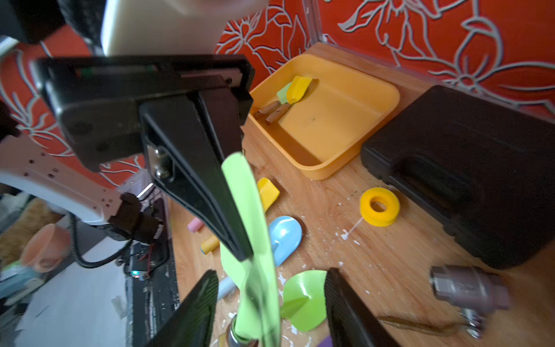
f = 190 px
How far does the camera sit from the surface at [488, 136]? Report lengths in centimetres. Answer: around 28.3 cm
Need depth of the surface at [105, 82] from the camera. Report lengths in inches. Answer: around 3.5 in
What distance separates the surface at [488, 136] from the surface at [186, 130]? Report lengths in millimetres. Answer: around 405 mm
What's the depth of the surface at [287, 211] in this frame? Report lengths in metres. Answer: around 0.417 m
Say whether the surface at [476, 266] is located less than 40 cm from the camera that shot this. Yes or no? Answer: yes
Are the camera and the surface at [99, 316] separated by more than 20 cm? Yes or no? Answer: yes
